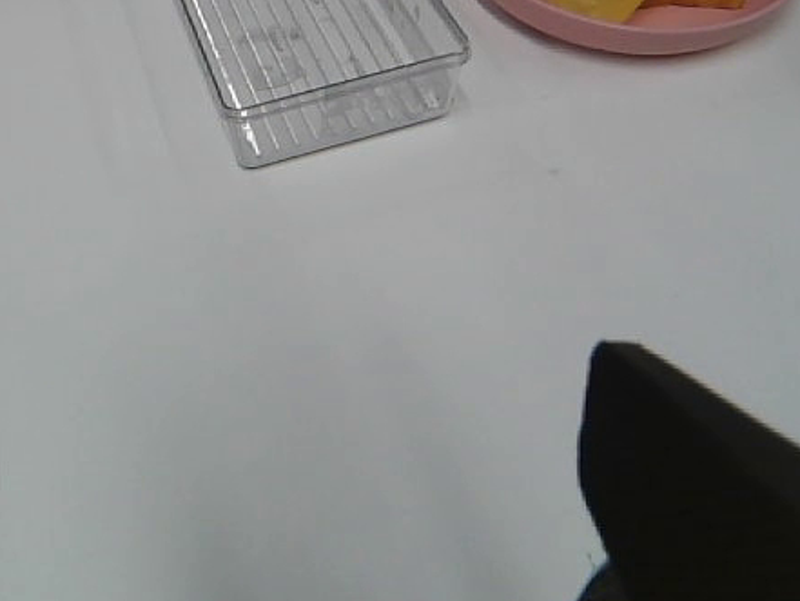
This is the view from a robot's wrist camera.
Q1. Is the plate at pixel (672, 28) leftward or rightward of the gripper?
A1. right

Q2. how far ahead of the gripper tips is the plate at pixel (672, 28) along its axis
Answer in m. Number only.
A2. 0.387

